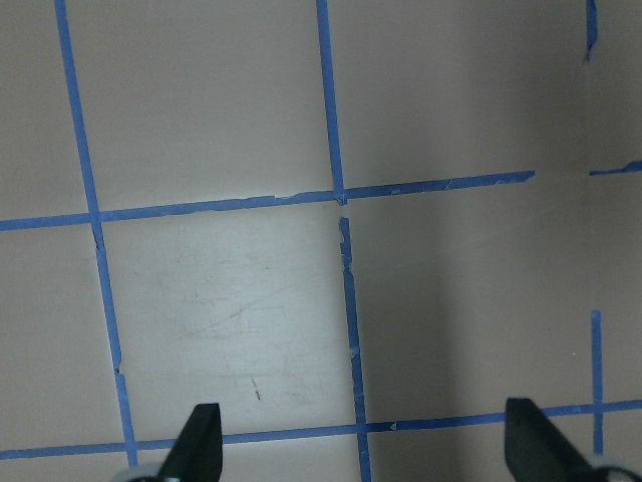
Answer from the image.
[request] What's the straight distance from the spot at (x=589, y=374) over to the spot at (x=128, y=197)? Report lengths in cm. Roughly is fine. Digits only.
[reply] 49
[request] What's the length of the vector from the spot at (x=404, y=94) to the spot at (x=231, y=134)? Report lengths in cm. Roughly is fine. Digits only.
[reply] 17
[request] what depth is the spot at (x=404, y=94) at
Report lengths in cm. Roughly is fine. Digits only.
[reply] 44
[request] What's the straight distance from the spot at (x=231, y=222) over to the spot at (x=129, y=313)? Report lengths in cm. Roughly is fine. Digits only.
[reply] 14
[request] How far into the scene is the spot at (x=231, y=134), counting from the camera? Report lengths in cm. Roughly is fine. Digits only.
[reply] 44
